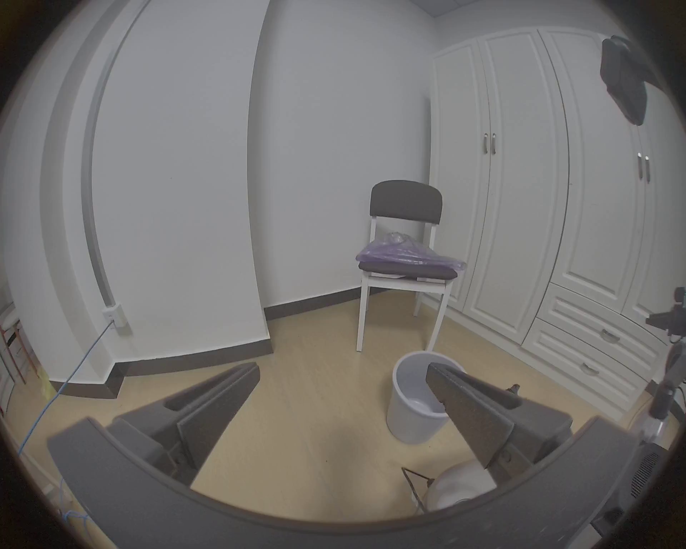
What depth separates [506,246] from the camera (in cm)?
72.8

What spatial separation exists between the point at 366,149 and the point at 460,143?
0.561 m

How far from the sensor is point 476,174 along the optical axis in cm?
77.6

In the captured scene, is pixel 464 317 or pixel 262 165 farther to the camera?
pixel 464 317

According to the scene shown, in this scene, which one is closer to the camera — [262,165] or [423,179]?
[262,165]

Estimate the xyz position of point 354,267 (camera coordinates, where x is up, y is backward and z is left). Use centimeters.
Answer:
(5.1, -125.5, -8.3)

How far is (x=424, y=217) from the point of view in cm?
90.9

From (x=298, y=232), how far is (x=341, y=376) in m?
0.751

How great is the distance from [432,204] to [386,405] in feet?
3.145

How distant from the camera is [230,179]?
1.721 ft

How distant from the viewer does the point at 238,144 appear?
492mm

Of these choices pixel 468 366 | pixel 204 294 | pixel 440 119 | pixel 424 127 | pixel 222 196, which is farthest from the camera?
pixel 424 127

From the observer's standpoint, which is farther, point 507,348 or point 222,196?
point 507,348

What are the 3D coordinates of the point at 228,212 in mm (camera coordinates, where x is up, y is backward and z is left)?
(215, -559, 395)

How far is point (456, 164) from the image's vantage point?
0.862m

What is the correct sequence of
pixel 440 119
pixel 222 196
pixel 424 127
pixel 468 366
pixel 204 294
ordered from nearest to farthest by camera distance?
1. pixel 222 196
2. pixel 204 294
3. pixel 468 366
4. pixel 440 119
5. pixel 424 127

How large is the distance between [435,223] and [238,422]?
1235 millimetres

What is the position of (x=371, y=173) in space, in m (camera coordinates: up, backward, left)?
(0.644, -1.083, -0.180)

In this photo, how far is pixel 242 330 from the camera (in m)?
0.720

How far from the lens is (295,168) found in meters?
0.863

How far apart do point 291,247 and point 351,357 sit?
65.3 cm

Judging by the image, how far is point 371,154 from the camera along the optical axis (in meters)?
1.037

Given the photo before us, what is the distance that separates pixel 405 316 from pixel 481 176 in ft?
3.063
